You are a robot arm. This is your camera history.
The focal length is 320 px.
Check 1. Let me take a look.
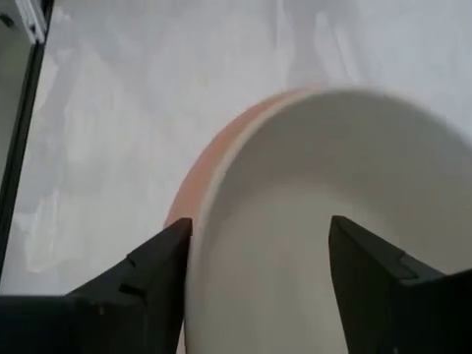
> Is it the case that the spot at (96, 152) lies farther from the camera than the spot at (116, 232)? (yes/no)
yes
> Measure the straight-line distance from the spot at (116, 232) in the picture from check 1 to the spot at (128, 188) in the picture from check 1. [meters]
0.044 m
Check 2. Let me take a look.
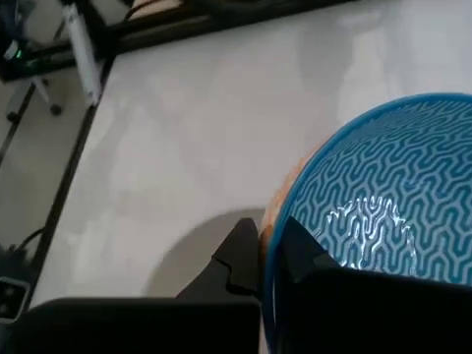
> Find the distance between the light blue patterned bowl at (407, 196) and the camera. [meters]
0.136 m
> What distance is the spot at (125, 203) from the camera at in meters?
0.406 m
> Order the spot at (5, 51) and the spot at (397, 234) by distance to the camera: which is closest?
the spot at (397, 234)
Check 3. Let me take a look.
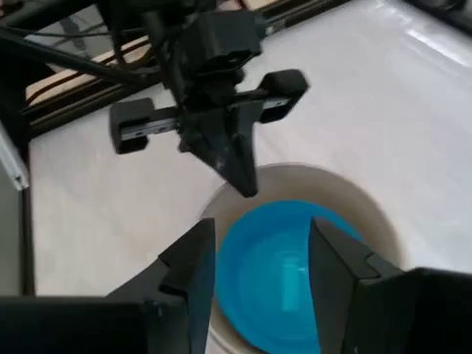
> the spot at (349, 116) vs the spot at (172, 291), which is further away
the spot at (349, 116)
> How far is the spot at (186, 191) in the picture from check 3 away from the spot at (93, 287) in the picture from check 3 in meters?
0.171 m
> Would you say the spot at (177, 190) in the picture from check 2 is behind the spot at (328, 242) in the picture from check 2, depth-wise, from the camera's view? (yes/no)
yes
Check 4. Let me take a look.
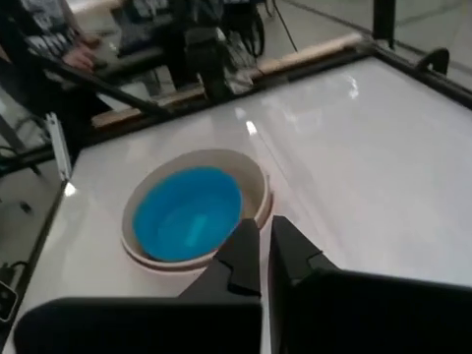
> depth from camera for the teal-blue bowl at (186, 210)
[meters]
0.396 m
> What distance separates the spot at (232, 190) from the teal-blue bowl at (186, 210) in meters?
0.070 m
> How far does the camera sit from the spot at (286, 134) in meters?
0.614 m
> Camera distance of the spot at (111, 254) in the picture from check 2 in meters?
0.372 m
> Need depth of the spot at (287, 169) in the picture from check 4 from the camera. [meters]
0.531 m
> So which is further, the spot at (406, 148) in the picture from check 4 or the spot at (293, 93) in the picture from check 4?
the spot at (293, 93) in the picture from check 4
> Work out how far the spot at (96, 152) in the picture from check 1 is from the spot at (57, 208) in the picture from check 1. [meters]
0.070 m
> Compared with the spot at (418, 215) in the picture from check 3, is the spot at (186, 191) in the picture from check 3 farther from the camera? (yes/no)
yes
